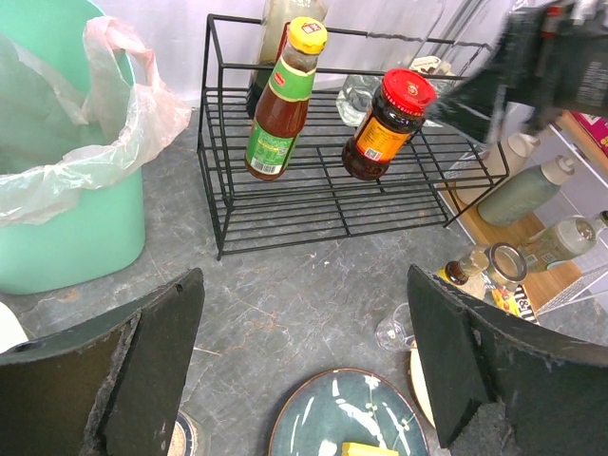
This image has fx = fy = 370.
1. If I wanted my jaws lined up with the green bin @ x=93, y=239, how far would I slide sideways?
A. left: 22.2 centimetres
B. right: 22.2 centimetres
A.
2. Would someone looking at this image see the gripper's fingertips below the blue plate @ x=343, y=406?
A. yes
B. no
B.
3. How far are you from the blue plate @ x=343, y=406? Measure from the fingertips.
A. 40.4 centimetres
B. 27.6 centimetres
A.
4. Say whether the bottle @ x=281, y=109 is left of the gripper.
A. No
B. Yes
B.
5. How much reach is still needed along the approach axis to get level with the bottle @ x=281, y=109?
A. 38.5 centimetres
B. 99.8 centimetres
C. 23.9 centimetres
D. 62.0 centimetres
C.
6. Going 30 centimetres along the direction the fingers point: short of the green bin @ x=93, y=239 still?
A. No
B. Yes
A.
